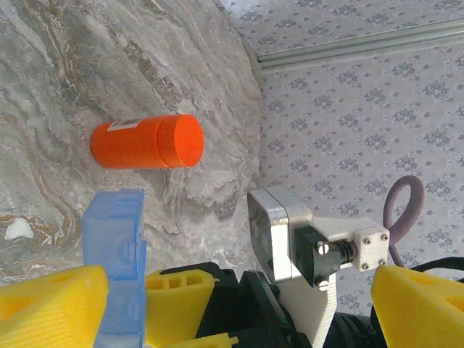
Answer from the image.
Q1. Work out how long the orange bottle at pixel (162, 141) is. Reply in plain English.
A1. Along its longest axis, the orange bottle at pixel (162, 141) measures 12cm.

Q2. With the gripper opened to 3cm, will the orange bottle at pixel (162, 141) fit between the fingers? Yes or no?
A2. No

